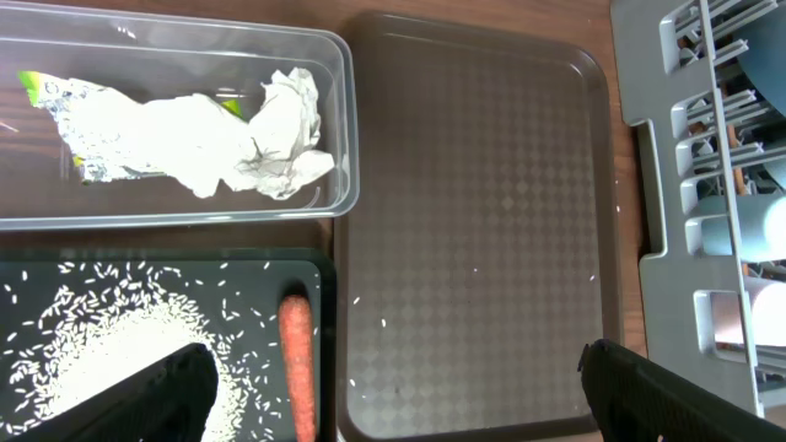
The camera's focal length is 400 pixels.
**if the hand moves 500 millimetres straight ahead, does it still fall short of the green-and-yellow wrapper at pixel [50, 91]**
No.

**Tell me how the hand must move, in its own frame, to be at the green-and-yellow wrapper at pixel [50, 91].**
Left: 23.4 centimetres, up: 3.4 centimetres and forward: 20.8 centimetres.

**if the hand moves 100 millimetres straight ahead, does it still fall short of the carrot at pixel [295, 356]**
Yes.

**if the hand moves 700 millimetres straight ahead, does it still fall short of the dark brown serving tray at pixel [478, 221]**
No.

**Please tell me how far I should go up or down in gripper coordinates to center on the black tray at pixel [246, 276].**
Down: 11.8 centimetres.

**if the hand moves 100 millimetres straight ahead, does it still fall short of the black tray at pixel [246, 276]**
Yes.

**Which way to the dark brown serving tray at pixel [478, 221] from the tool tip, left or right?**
Right.

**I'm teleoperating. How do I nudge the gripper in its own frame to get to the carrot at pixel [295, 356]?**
Left: 8.0 centimetres, down: 16.6 centimetres and forward: 16.9 centimetres.

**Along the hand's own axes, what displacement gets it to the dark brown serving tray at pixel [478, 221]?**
Right: 8.4 centimetres, down: 10.5 centimetres and forward: 29.1 centimetres.

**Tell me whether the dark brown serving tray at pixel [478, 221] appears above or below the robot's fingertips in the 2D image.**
Above.

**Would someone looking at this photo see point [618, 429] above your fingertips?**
No.

